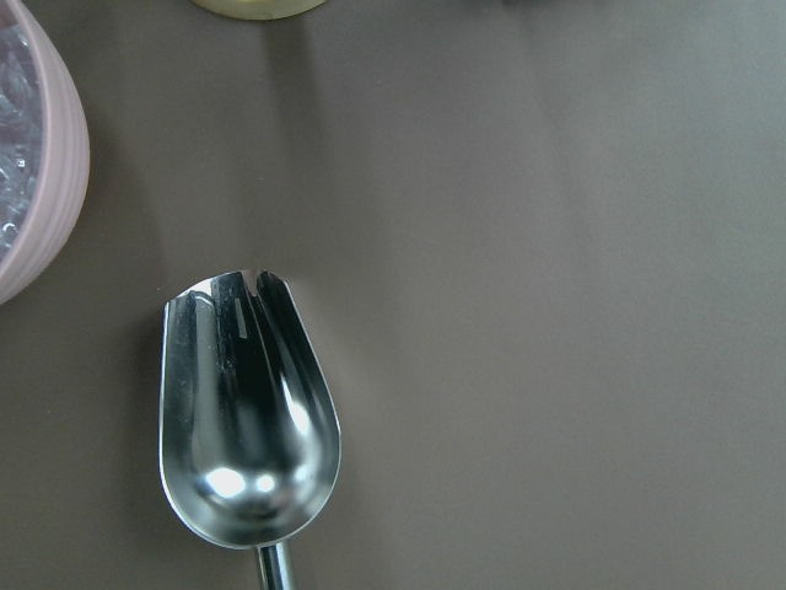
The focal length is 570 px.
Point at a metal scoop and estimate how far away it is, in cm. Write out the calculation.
Location: (249, 436)
Endpoints: (249, 272), (249, 547)
Apparent span = 547 - 272 = 275 px
True span ≈ 14.8 cm
Depth = focal length · true span / apparent span = 570 · 14.8 / 275 = 30.7 cm
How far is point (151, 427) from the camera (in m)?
0.339
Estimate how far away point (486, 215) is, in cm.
33.4
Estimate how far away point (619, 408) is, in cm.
33.6
